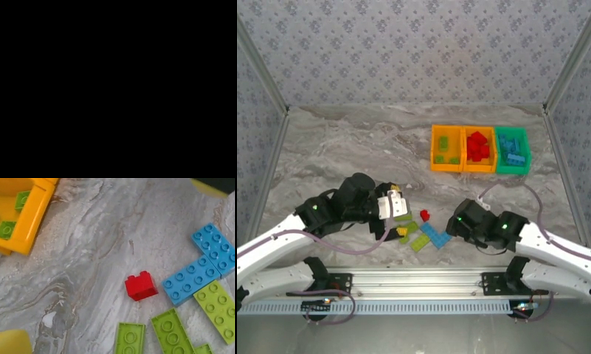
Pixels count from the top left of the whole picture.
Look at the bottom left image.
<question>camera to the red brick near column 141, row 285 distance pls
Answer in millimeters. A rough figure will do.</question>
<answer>287 mm</answer>
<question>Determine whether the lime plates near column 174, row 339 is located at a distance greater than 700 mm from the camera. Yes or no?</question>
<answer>No</answer>
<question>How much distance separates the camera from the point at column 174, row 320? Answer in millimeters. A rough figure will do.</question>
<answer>281 mm</answer>
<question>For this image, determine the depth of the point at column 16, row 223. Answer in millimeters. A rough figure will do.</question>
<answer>370 mm</answer>
